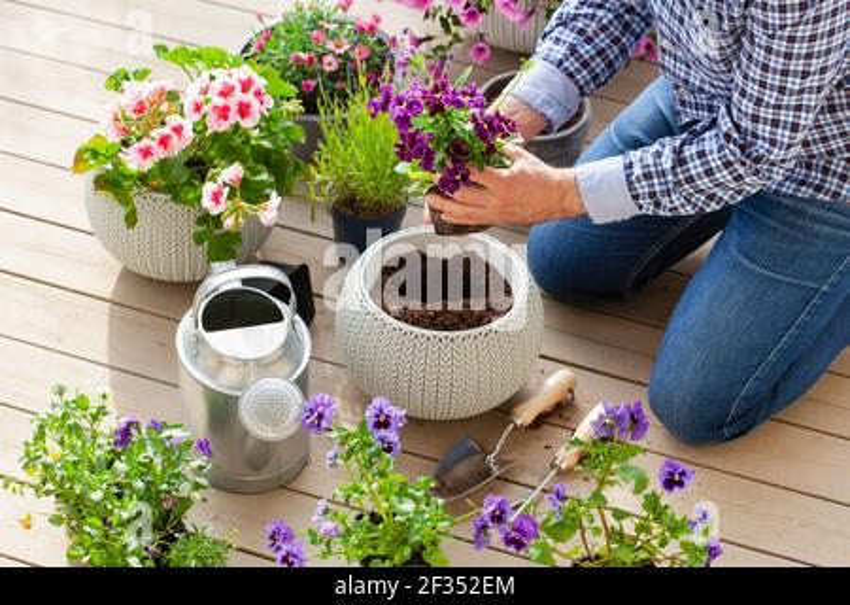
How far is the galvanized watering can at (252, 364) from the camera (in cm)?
206.6
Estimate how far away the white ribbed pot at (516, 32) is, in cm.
306.8
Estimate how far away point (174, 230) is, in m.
2.375
